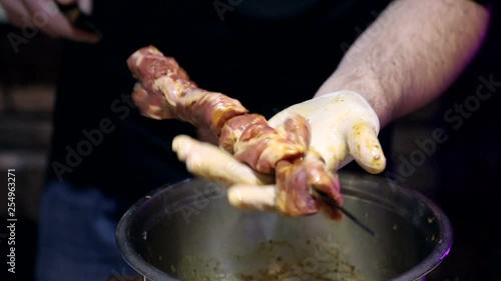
real length of the bowl rim seen at <163, 276> (inches):
11.3
the marinated chicken meat seen at <235, 140> aperture needed (inches):
2.7
camera depth of the bowl rim seen at <163, 276> (inches):
33.4
real distance the metal skewer seen at <344, 211> to the bowl rim seen at <163, 276> (inches):
6.2
